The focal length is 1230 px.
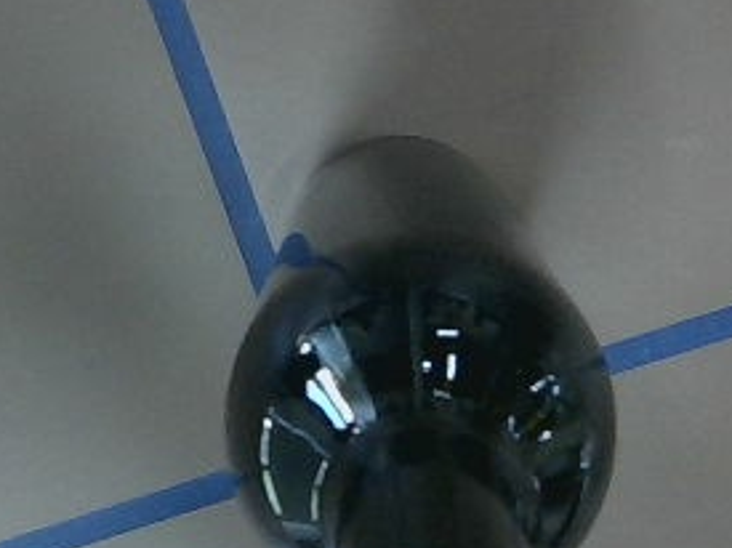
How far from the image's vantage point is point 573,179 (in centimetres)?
36.6

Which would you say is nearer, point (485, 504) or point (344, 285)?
point (485, 504)

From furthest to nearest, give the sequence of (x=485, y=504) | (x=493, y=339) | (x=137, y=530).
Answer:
(x=137, y=530) > (x=493, y=339) > (x=485, y=504)

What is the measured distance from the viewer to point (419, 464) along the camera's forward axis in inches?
7.30

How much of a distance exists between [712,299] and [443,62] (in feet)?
0.358

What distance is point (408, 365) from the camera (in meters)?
0.201

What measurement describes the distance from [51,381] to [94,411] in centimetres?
1.6

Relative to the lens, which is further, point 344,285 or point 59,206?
point 59,206

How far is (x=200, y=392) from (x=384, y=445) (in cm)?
20.0

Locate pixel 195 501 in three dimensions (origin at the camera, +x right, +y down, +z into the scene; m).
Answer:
(-0.054, 0.072, 0.393)

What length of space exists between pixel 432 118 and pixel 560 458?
169 mm

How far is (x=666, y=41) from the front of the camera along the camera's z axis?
0.356 m

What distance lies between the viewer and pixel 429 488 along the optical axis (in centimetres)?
17.9

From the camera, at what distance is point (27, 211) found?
36.9 cm

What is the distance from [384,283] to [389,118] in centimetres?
15.8

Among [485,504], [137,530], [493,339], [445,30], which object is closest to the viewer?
[485,504]

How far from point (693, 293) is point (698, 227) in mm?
21

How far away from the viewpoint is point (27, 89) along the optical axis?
359mm

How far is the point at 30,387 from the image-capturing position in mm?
383

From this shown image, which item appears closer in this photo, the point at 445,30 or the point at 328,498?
the point at 328,498

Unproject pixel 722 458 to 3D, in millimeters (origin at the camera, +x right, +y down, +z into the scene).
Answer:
(111, 57, 390)

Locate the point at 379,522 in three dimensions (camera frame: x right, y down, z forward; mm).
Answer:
(2, 34, 172)

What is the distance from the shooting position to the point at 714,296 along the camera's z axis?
37.6cm
